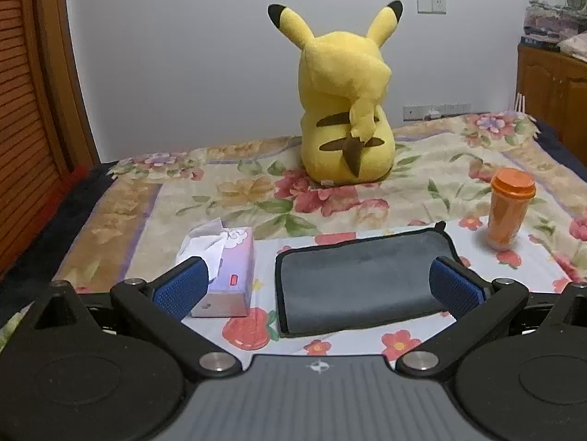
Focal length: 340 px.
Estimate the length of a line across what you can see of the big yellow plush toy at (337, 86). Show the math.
True span ≈ 36.4 cm
Opposite edges: (336, 31), (340, 184)
Apparent span = √((340 - 336)² + (184 - 31)²) = 153 px
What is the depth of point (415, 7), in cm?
159.5
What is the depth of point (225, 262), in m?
0.482
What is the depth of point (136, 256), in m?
0.592
